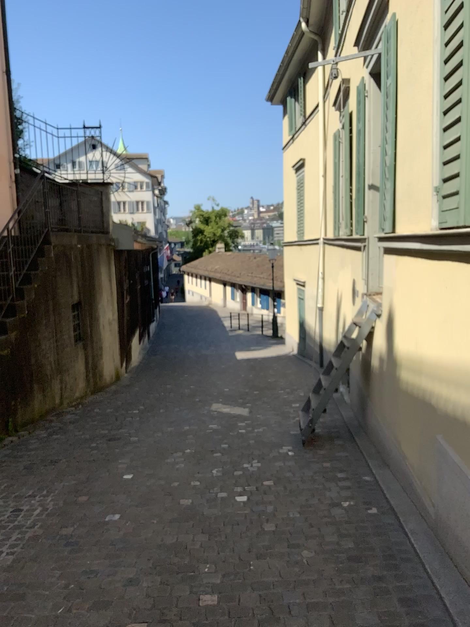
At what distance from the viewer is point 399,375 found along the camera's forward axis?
12.9 feet

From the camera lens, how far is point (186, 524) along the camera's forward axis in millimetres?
3469

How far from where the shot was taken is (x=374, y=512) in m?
3.51

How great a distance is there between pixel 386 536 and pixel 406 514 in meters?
0.27

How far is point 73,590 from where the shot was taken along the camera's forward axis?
2734 mm

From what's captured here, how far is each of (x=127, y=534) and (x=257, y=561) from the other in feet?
3.01

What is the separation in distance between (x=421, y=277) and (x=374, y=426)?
192 cm

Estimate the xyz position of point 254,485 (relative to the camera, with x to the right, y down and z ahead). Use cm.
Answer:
(15, 136, 415)

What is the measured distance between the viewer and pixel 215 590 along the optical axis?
265 centimetres

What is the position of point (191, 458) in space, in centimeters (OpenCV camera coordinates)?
(-42, 138, 497)

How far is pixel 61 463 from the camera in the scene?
4996 millimetres

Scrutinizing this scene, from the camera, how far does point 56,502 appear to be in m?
3.98

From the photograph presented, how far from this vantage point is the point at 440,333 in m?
2.88

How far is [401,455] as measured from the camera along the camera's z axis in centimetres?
378

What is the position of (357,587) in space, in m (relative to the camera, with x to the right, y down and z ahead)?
(0.60, 1.36, 2.60)
